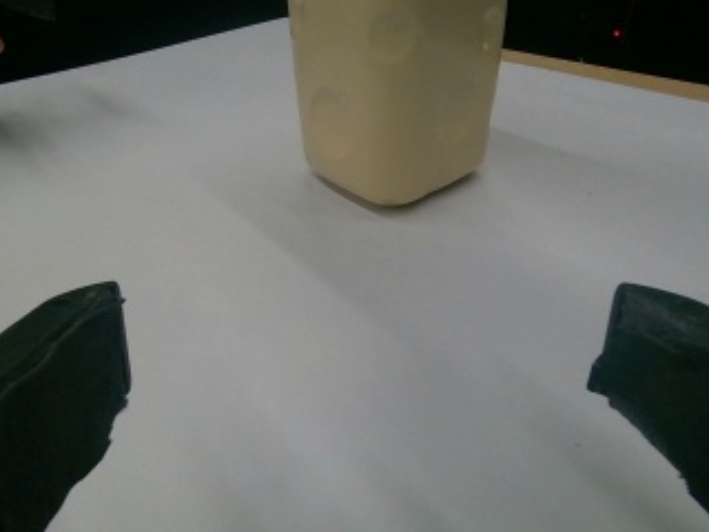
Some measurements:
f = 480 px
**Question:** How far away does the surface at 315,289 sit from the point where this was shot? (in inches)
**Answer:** 8.0 in

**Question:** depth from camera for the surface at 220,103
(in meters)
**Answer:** 0.398 m

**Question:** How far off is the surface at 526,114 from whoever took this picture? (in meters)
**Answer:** 0.340 m

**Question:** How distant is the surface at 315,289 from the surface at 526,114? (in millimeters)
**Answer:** 224 mm

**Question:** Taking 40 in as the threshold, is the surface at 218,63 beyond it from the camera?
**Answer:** no

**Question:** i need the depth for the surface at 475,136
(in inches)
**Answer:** 9.7 in

